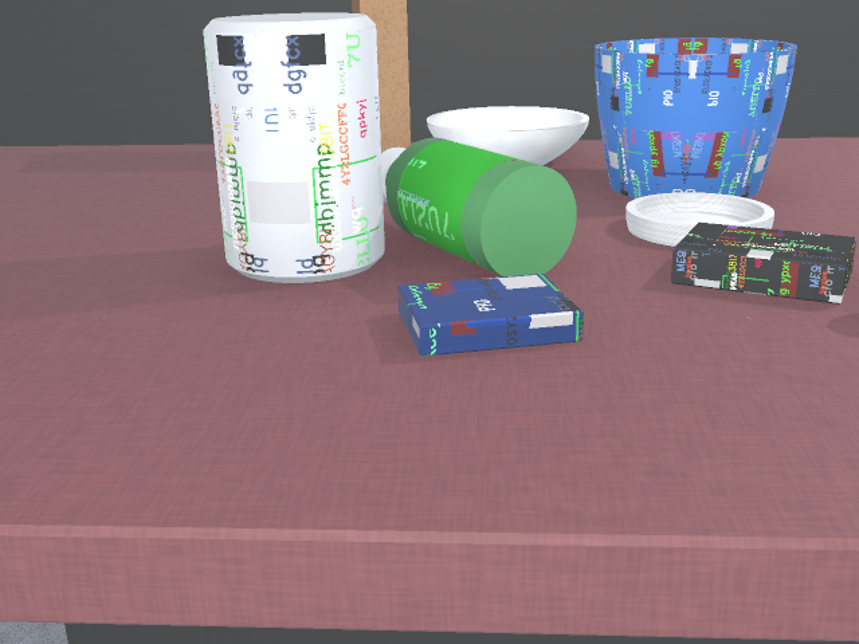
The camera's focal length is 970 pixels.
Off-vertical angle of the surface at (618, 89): 6°
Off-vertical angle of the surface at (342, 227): 0°
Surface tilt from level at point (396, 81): 90°
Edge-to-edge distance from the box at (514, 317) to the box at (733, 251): 5.9 centimeters
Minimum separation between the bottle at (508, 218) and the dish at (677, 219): 5.9 centimeters
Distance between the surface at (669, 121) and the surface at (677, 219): 5.8 centimeters
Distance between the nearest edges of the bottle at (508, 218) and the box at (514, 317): 2.0 centimeters
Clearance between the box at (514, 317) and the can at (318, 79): 5.1 centimeters
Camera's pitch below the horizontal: 21°
